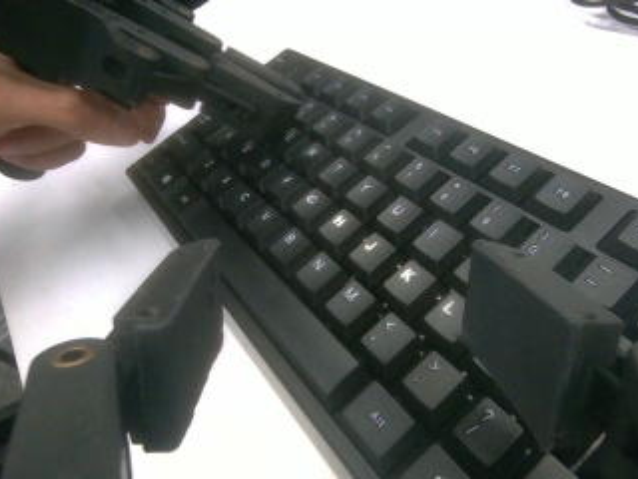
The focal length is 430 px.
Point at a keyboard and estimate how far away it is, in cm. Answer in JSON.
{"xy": [347, 208], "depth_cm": 18.1}
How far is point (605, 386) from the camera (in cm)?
6.4
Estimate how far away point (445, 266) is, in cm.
14.9
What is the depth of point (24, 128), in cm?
18.9
